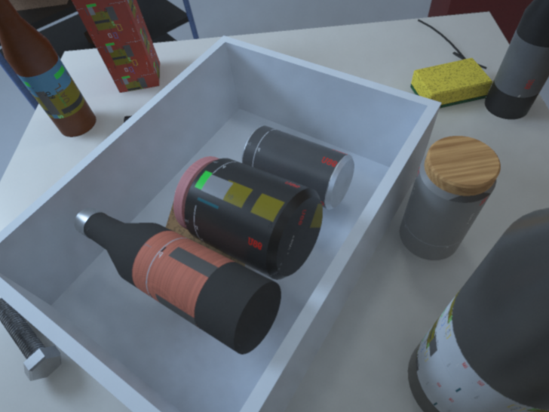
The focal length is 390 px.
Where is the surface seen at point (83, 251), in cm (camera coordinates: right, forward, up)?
(-22.8, 46.4, -5.4)

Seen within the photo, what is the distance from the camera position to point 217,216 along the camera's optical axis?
32.8 cm

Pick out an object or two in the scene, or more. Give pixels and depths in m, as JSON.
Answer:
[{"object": "bottle", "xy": [35, 62], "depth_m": 0.515}, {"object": "sponge", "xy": [452, 82], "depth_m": 0.566}, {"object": "jar", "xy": [249, 214], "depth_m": 0.312}, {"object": "box", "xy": [117, 30], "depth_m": 0.586}]

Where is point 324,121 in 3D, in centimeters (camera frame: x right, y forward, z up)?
(6.8, 52.9, 11.6)

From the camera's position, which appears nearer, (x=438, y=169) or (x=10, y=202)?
(x=438, y=169)

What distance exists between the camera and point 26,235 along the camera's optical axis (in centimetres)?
39.0

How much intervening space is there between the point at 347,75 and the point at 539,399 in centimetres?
36.5

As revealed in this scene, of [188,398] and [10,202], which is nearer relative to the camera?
[188,398]

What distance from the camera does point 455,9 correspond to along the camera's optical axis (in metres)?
1.514

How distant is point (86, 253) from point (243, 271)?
26.1 cm

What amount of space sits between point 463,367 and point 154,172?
0.410 meters

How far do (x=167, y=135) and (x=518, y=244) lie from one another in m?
0.421

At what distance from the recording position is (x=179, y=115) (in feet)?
1.667

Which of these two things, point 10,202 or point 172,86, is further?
point 10,202

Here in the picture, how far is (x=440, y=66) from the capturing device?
589 millimetres

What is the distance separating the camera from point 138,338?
0.424 metres

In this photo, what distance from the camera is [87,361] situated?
0.978ft

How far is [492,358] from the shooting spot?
0.698ft
